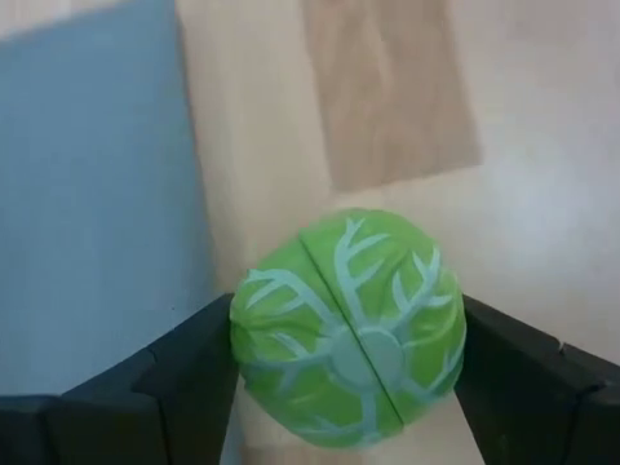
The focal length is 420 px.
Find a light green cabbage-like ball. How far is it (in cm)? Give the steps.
Pixel: (348, 311)
Opposite edges: (257, 401), (441, 263)
Size in the image = √((441 − 257)² + (401 − 263)²) = 230 px
Physical size ≈ 4.7 cm
Depth = focal length × physical size ÷ size in the image = 420 × 4.7 ÷ 230 = 8.6 cm
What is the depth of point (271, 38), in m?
0.146
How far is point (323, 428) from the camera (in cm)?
8.3
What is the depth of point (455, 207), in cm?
12.8
